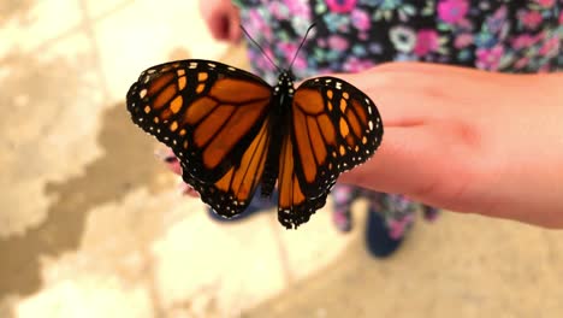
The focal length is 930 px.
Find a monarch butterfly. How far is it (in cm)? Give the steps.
Location: (256, 134)
Endpoints: (126, 102), (369, 155)
Size in pixels = sqrt((369 - 126)**2 + (155 - 102)**2) = 249 px
Actual size ~ 9.0 cm
Distance = focal length * actual size / size in pixels = 930 * 9.0 / 249 = 33.6 cm
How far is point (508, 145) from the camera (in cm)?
34.2
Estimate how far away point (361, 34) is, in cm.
41.1
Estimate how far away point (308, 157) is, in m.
0.338
